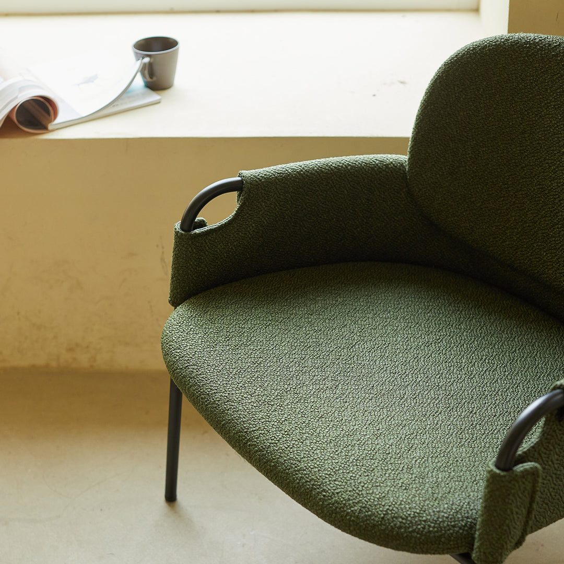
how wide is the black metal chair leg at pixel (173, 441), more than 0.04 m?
Nope
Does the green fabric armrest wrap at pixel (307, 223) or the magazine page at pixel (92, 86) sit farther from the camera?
magazine page
